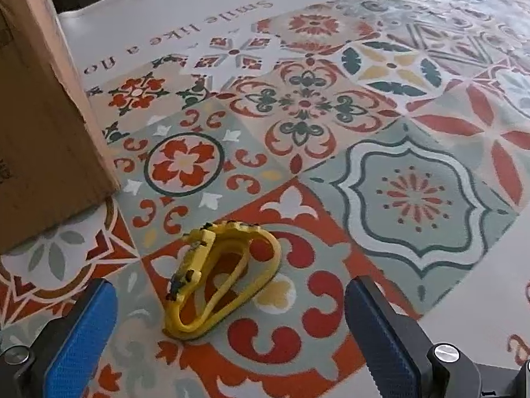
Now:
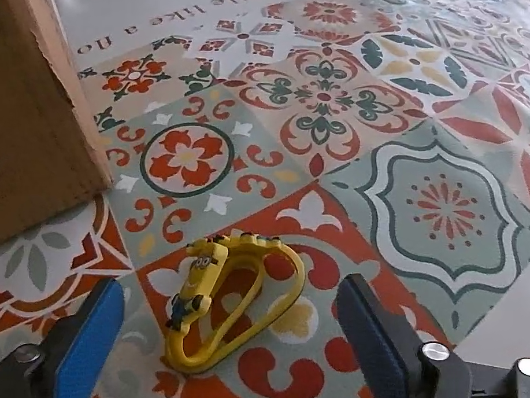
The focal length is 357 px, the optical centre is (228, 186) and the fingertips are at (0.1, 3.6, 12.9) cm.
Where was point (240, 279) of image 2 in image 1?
[229, 262]
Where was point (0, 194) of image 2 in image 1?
[23, 198]
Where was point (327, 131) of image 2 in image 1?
[307, 134]
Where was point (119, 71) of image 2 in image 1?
[123, 89]
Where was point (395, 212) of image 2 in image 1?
[366, 201]
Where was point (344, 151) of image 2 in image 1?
[321, 151]
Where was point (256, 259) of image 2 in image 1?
[242, 244]
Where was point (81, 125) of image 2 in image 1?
[92, 138]
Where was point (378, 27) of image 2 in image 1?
[359, 35]
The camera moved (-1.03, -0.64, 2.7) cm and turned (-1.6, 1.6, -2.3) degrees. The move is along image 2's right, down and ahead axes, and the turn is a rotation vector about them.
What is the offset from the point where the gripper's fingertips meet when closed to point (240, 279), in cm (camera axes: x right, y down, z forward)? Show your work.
Same point in image 1: (229, 262)
Lens distortion: small
Corrected for the turn = (229, 262) rotated by (1.6, -1.6, 2.3) degrees = (216, 251)
Shift in y = 251 - 279 = -28 px
Pixels from centre = 251 - 186 = 65 px
Depth = (focal length · move down - pixels from centre · move ahead) / shift = (357 · (-0.64) - 65 · 2.7) / (-28) = (-228.48 - 175.5) / (-28) = -403.98 / (-28) = 14.4 cm
Right of the camera = (x - centre x) · depth / focal length = (240 - 228) · 14.4 / 357 = 0.5 cm
Down from the camera = (y - centre y) · depth / focal length = (279 - 186) · 14.4 / 357 = 3.8 cm
Offset = (right, down, depth) - fingertips = (0.5, 3.8, 14.4) - (0.1, 3.6, 12.9) = (0.4, 0.2, 1.5) cm
Between the fingers? maybe
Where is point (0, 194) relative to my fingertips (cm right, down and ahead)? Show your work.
Same point in image 1: (23, 198)
Lens distortion: too large to triangulate
Estimated depth ≈ 13.7 cm
Right of the camera ≈ -10.3 cm
Down from the camera ≈ 0.3 cm
Offset = (right, down, depth) - fingertips = (-10.3, 0.3, 13.7) - (0.1, 3.6, 12.9) = (-10.4, -3.3, 0.8) cm
Between the fingers? no
